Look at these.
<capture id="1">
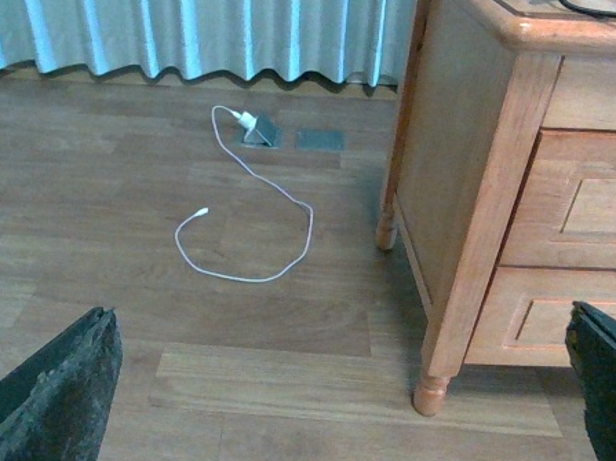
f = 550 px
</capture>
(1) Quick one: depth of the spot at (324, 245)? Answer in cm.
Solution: Around 104.5 cm.
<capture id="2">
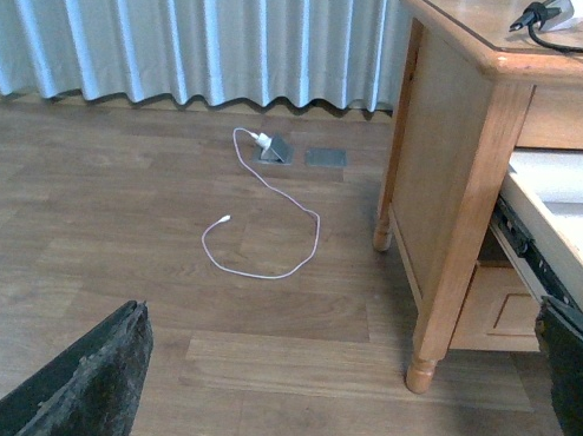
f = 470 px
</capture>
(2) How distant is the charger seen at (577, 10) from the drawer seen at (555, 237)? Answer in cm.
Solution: roughly 23.6 cm
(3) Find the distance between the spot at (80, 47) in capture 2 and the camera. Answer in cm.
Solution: About 160.9 cm from the camera.
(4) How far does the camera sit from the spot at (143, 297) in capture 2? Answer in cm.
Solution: It's about 89.6 cm away.
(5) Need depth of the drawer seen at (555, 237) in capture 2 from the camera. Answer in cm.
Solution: 40.7 cm, roughly.
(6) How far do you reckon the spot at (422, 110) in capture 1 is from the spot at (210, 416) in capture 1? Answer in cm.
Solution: That's roughly 50.2 cm.
